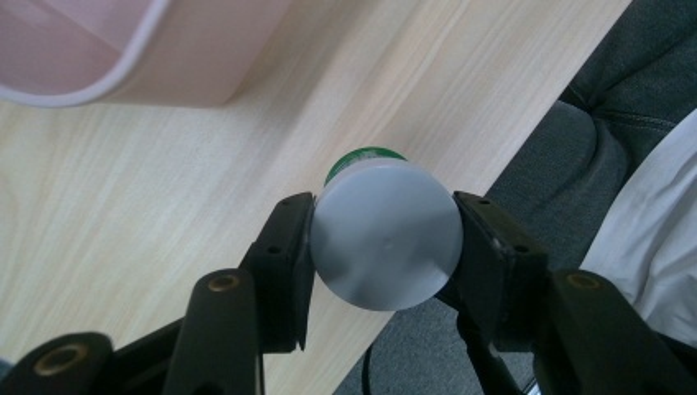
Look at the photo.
The spot at x=655, y=315 lies at roughly 27.5 centimeters from the camera.
For the spot at x=132, y=53 versus the spot at x=237, y=155, the deeper object is the spot at x=237, y=155.
The spot at x=357, y=69 sits 21.0 centimeters from the camera.
Between the spot at x=592, y=135 and the spot at x=245, y=162, the greater distance from the camera belongs to the spot at x=592, y=135.
The distance between the lens and the spot at x=362, y=285 is 9.1 centimeters.
The actual distance between the spot at x=245, y=162 and the spot at x=362, y=285 is close to 14.7 centimeters.
The distance from the spot at x=655, y=315 to the spot at x=592, y=135 is 15.6 centimeters.
